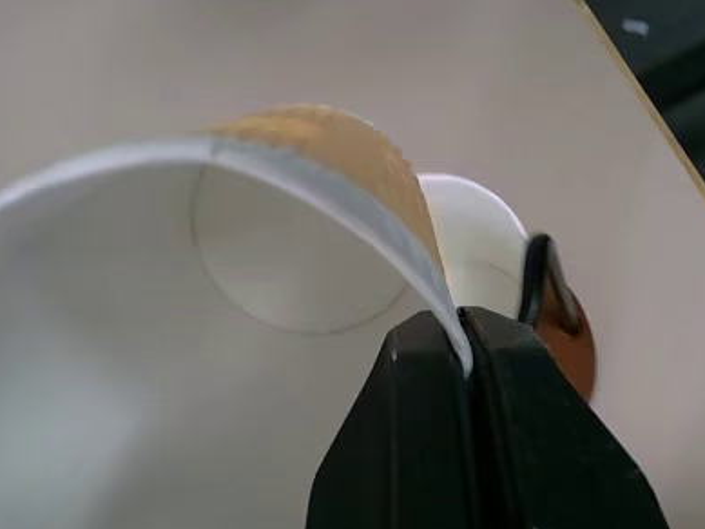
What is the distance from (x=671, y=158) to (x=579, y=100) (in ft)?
0.163

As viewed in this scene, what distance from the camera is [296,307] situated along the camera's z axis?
0.163 metres

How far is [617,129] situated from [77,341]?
265mm

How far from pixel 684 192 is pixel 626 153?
0.030 metres

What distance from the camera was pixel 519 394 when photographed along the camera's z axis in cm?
7.1

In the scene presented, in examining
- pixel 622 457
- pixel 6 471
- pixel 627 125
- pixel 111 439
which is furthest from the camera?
pixel 627 125

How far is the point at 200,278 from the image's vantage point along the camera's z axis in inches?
6.08

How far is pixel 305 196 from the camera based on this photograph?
3.03 inches

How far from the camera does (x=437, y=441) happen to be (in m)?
0.066

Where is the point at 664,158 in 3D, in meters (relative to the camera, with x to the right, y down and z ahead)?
(0.134, -0.046, 0.302)

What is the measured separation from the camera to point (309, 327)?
0.542ft

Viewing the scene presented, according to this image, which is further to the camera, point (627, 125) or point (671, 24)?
point (671, 24)

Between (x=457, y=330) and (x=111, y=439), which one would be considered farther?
(x=111, y=439)

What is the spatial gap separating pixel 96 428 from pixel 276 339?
5.4 centimetres

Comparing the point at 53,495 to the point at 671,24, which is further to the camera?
the point at 671,24

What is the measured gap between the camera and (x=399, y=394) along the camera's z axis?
2.81 inches

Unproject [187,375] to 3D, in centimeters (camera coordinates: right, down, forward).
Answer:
(-3.3, 2.2, 14.2)

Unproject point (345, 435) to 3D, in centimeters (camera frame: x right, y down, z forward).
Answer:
(-0.1, 1.7, 7.0)

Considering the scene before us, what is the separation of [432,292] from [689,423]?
0.230 meters

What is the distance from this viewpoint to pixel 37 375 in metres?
0.104

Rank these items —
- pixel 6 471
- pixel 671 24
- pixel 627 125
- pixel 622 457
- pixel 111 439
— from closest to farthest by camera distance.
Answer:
pixel 622 457
pixel 6 471
pixel 111 439
pixel 627 125
pixel 671 24

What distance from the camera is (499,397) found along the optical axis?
7.1cm

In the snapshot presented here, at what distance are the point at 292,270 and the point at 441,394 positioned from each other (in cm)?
9.0
